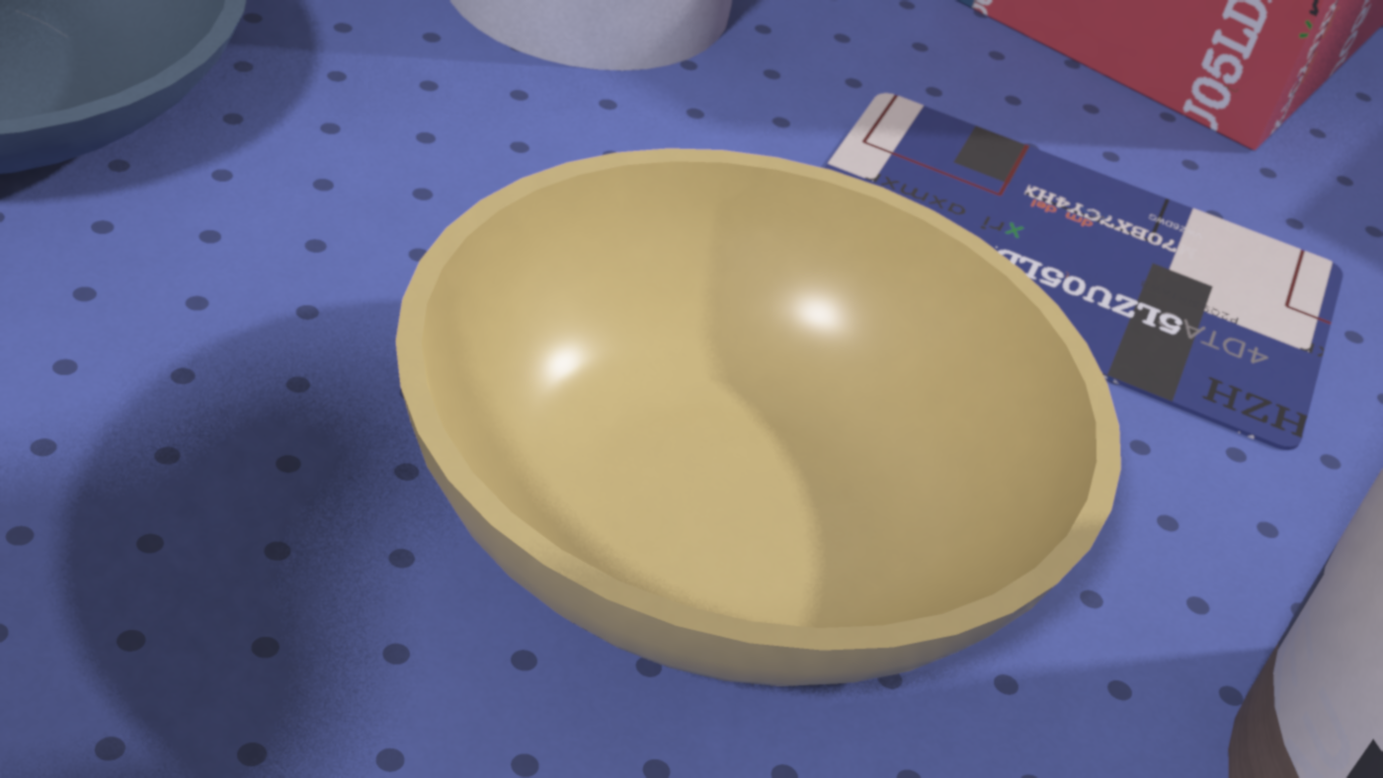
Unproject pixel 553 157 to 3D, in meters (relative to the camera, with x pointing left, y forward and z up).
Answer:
(0.022, 0.293, 0.038)

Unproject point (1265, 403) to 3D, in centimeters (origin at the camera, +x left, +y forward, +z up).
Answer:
(-8.8, 27.6, -0.2)

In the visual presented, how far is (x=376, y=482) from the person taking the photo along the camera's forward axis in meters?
0.23

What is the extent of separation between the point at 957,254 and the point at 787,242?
0.080 feet

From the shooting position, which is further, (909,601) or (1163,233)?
(1163,233)

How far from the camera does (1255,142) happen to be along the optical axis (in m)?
0.33

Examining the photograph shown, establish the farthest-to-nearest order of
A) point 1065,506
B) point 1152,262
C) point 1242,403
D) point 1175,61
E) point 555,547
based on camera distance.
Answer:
point 1175,61, point 1152,262, point 1242,403, point 1065,506, point 555,547

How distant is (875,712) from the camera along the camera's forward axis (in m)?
0.22

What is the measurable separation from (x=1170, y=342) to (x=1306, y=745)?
0.09 meters

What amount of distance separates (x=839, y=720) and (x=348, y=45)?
153mm

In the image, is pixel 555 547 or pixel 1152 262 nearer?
pixel 555 547

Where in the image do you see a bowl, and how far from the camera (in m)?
[754, 414], 0.250 m

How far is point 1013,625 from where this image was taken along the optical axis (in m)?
0.23

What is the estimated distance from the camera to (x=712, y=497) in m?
0.24

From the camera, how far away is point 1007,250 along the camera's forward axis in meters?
0.29

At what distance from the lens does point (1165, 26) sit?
33.1 centimetres

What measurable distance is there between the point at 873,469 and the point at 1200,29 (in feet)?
0.43

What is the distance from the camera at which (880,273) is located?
0.833 feet
